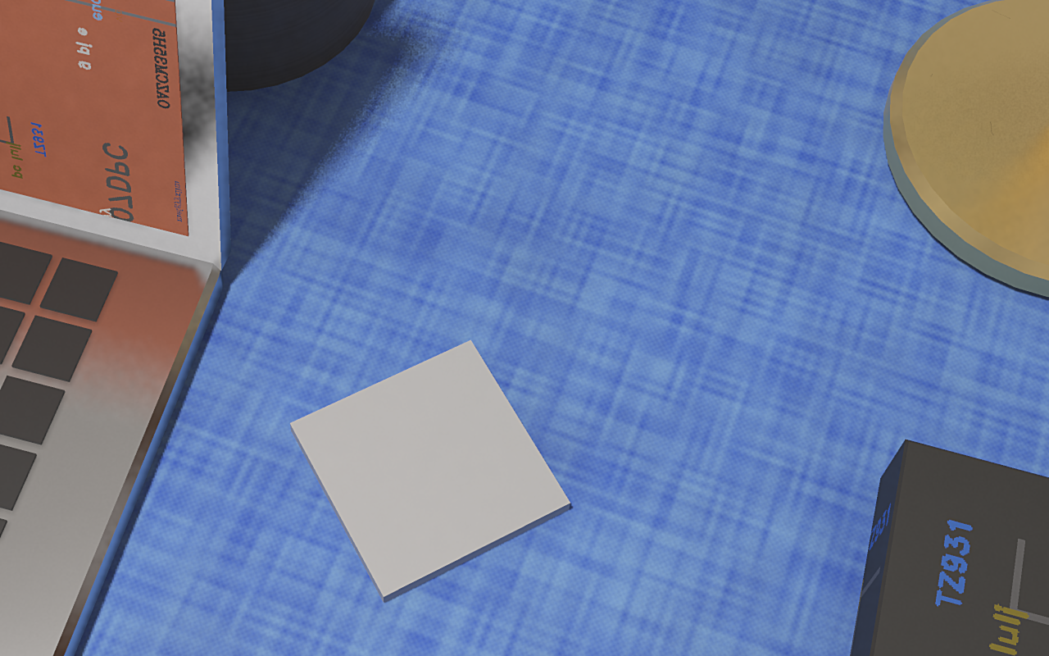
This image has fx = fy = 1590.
Give the 3D distance separating the surface at (447,386) and the surface at (1023,35). Report lengths in meters. Answer: 0.216 metres
Can you estimate how far the tile at (429,469) is from the surface at (934,178), in meters? Answer: 0.174 metres
From this vantage point, how far off is the tile at (429,469), in meters? Answer: 0.424 metres
i need the depth for the surface at (934,178)
Report lengths in meters. Answer: 0.470 metres
Taking depth into account, what's the distance between the surface at (458,525) and the surface at (375,584), in meters? Answer: 0.026 metres
Quick one: depth of the surface at (156,474), in meters? Answer: 0.424 metres
Is the surface at (1023,35) in front of the surface at (482,644), as seen from the camera? Answer: nope
